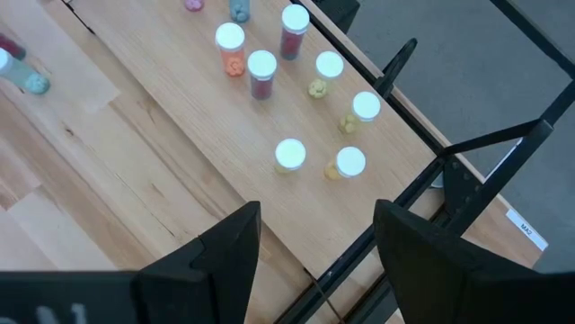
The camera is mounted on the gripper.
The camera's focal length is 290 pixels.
which way in the cam pic up or down so the jaws face the pink medicine bottle at (294, 13)
up
Report fingertip-to-white cap at (350, 160) range. Roughly is fine.
roughly 157 millimetres
How far left or right should I steer the arm to line up with the pink medicine bottle at (294, 13)? Roughly is fine.
left: 8 millimetres
How far forward until the jaws are level with the pink medicine bottle at (294, 13)? Roughly is fine.
roughly 213 millimetres
